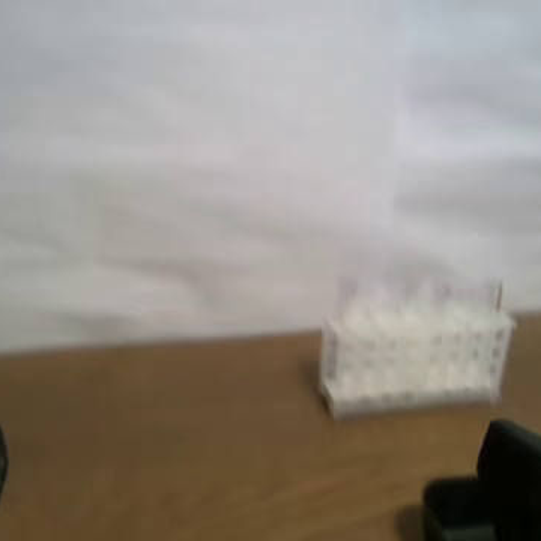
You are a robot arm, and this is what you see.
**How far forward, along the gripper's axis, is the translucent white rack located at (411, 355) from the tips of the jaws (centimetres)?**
31.1

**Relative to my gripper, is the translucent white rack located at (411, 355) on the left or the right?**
right

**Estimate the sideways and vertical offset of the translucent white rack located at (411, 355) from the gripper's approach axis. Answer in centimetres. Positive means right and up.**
[15.3, -20.0]

